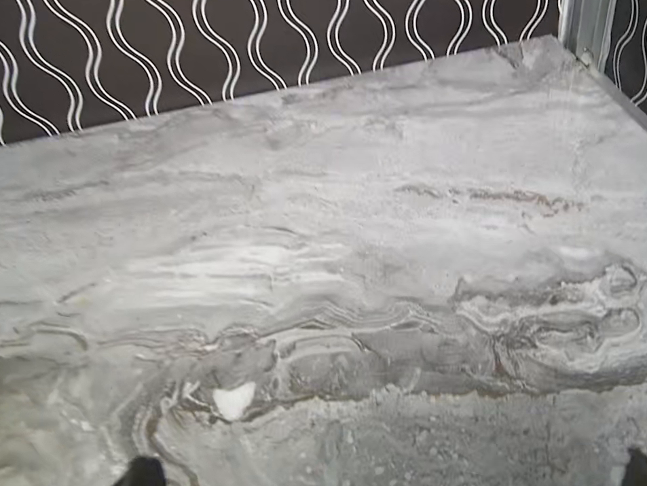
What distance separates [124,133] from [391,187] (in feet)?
0.911

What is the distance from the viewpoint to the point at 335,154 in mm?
366

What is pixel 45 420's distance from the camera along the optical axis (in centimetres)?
26.4

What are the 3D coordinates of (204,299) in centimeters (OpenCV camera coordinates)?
(-7.0, 3.1, 29.5)

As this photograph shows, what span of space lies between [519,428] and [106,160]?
39.2 centimetres

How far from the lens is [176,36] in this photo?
0.471m

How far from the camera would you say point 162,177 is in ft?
1.305

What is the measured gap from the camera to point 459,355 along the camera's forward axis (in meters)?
0.225

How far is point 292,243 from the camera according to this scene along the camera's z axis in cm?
30.9

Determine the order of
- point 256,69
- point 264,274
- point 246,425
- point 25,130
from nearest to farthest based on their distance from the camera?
point 246,425, point 264,274, point 256,69, point 25,130

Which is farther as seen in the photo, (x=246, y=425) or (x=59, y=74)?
(x=59, y=74)

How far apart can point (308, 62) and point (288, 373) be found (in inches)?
13.38

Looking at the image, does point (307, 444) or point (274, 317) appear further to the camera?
point (274, 317)

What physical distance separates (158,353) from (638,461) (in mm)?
245

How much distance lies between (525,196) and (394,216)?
89 mm

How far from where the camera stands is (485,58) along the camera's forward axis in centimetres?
41.9

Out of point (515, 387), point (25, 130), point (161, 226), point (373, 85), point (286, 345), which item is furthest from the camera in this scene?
point (25, 130)

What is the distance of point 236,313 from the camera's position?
0.920ft

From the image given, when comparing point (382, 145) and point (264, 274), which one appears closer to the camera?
point (264, 274)

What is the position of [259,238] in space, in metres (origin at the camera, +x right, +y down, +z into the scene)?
(-0.041, -0.003, 0.319)

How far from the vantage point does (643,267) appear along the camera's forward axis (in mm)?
228

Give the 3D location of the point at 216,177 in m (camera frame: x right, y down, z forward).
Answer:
(-0.081, -0.049, 0.379)

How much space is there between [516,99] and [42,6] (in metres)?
0.438
